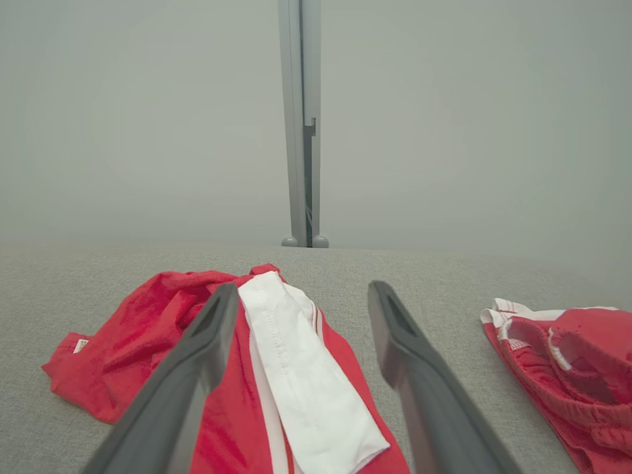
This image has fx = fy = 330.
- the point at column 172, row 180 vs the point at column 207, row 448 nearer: The point at column 207, row 448
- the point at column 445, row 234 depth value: 738 millimeters
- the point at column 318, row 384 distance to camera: 193 millimeters
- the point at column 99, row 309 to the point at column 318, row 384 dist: 265 millimeters
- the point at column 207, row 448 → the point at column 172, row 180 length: 658 millimeters
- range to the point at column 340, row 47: 611 millimeters
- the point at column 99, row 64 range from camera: 640 millimeters
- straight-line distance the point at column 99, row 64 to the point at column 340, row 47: 473 millimeters
